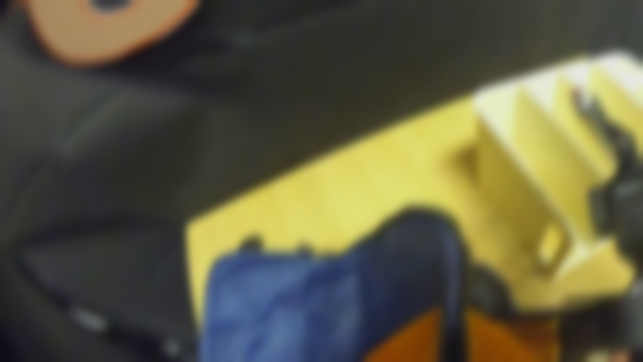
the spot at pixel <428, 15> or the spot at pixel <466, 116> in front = the spot at pixel <428, 15>
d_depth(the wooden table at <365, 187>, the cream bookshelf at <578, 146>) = 30 cm
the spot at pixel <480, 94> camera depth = 40 cm
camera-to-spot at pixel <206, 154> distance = 58 cm
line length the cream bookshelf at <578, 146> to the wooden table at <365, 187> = 39 cm
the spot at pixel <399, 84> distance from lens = 60 cm
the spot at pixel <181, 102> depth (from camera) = 47 cm
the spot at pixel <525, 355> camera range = 8 cm
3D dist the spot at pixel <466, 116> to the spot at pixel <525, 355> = 67 cm
